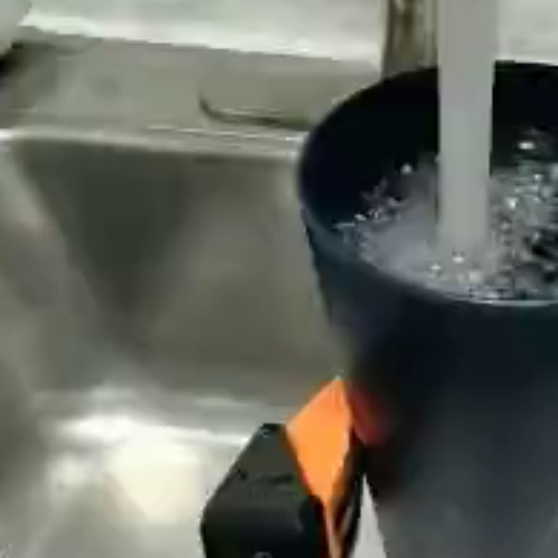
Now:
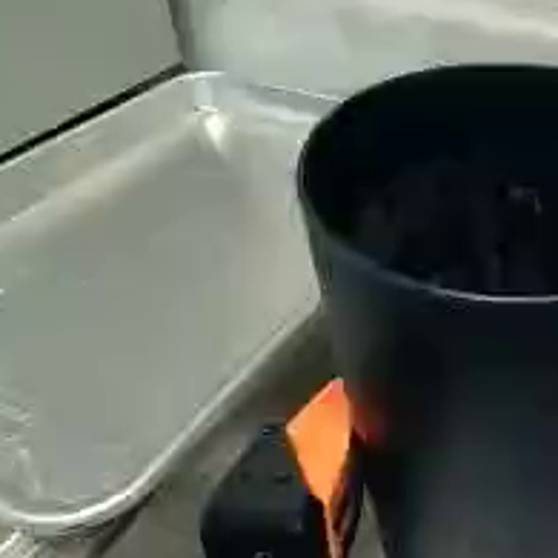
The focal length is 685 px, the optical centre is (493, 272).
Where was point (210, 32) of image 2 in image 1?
out of view
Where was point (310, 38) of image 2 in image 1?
out of view
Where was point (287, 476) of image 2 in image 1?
on the gripper
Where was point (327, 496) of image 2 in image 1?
on the gripper
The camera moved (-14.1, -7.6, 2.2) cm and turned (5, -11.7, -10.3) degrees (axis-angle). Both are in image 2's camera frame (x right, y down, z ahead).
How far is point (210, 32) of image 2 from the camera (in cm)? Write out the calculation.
Match in image 1: out of view, so can't triangulate
Depth ≈ 51.8 cm
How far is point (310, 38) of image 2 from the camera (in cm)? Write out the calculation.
Match in image 1: out of view, so can't triangulate
Depth ≈ 49.3 cm
